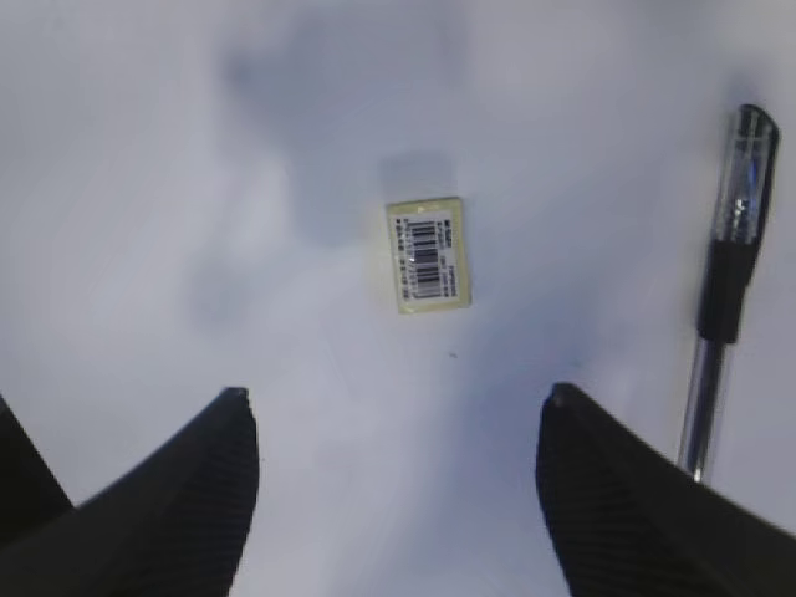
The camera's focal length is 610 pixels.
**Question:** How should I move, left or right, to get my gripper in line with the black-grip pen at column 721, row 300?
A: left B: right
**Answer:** B: right

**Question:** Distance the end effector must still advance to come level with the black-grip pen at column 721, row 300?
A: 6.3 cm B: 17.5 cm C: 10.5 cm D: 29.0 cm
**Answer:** A: 6.3 cm

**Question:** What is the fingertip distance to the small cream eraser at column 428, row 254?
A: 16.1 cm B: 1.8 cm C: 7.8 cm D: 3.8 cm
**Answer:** C: 7.8 cm

